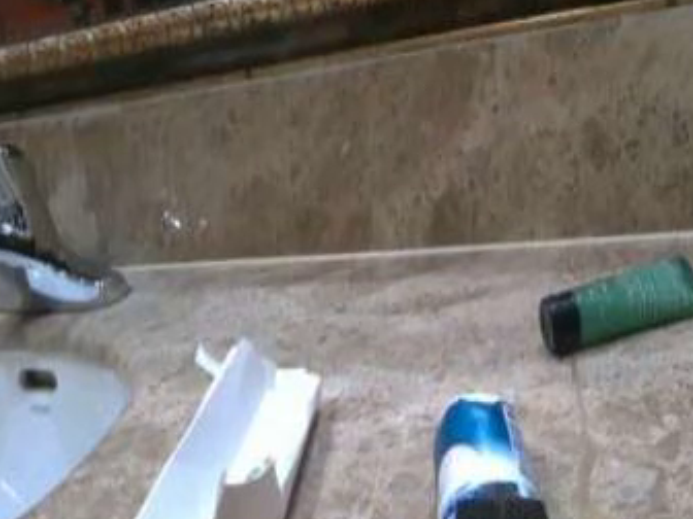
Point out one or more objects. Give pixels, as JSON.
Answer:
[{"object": "white-and-blue tube", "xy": [479, 443]}]

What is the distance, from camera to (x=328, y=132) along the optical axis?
0.579 meters

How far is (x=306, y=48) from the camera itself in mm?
570

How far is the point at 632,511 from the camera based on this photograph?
0.253 m

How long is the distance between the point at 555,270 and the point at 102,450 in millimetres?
301

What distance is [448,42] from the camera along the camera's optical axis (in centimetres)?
51.4

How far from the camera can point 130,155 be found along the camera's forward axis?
2.234ft

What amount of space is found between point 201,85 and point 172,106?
0.036m

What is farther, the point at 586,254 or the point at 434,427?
the point at 586,254

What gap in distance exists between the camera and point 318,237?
0.605m

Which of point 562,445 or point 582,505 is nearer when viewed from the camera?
point 582,505

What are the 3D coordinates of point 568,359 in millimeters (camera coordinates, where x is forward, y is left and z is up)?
(360, -123, -42)

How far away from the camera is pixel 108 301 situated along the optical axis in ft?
2.083

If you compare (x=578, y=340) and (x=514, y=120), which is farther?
(x=514, y=120)

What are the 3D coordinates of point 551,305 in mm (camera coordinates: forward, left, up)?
(365, -115, -19)

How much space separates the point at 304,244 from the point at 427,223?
0.394ft

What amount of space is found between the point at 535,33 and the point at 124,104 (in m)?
0.388

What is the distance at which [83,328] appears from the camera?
61.2 centimetres
